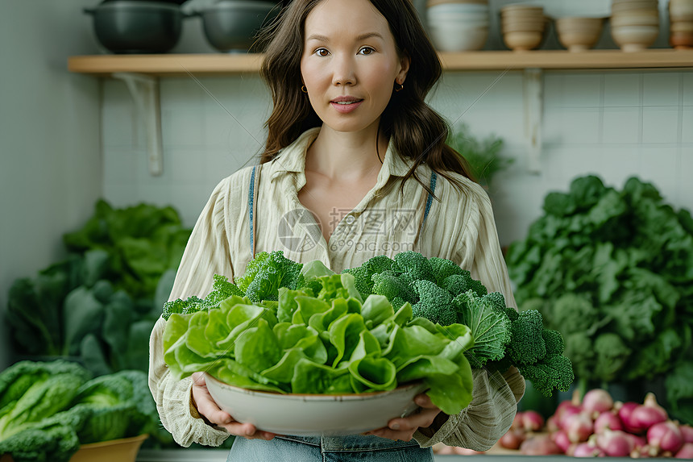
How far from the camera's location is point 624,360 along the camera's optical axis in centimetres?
165

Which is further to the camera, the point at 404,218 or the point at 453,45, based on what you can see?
the point at 453,45

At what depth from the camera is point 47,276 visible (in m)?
1.68

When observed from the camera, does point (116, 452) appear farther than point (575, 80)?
No

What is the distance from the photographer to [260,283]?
25.4 inches

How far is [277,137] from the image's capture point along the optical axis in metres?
0.92

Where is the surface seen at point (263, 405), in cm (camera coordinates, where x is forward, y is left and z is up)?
(54, 7, -15)

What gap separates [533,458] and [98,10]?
1635mm

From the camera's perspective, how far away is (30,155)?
172cm

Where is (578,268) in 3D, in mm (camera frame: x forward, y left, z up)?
(1688, -604, -98)

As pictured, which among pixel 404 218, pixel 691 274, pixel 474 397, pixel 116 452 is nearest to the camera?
pixel 474 397

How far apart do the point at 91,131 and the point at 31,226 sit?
0.41 meters

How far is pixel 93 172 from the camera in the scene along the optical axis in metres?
2.01

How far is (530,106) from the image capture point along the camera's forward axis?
1845mm

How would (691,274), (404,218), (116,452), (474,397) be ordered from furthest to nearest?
(691,274) > (116,452) > (404,218) > (474,397)

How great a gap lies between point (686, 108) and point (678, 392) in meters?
0.74

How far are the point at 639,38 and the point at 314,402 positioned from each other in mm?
1487

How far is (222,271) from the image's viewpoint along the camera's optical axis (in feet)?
2.78

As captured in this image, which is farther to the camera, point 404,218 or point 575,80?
point 575,80

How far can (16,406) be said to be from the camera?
4.47 feet

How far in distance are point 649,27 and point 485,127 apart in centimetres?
50

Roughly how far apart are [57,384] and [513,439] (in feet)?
3.65

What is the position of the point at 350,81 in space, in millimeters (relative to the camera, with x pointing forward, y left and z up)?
(764, -4, 176)
